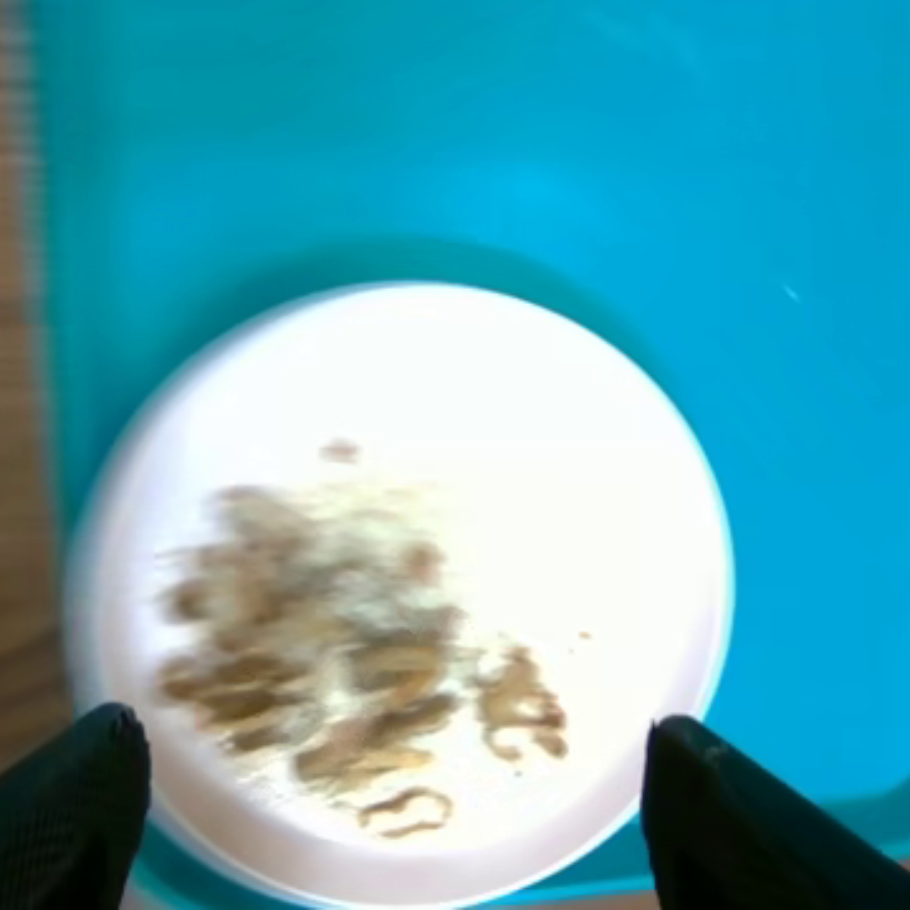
(1) Where's the teal tray seen at [759, 178] relative to the claw, left or right? Tell me briefly.
Solution: right
(2) Per the end effector's camera, does it need to go up or down to point at the teal tray seen at [759, 178]? Tell me briefly.
Solution: Shift up, then it points at the teal tray seen at [759, 178].
